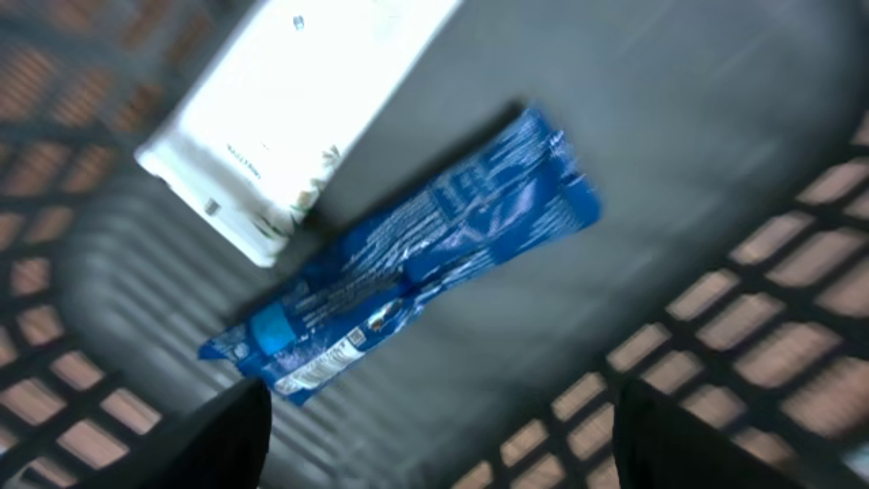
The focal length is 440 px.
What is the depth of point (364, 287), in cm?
19.8
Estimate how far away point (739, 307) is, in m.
0.174
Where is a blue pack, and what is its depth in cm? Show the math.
Location: (511, 198)
Endpoints: (365, 220), (424, 307)
Span in pixels = √((424 - 365)² + (307 - 220)²) = 105 px
Actual span ≈ 4.8 cm
Distance from the camera = focal length × actual span / span in pixels = 440 × 4.8 / 105 = 20.1 cm
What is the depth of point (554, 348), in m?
0.226
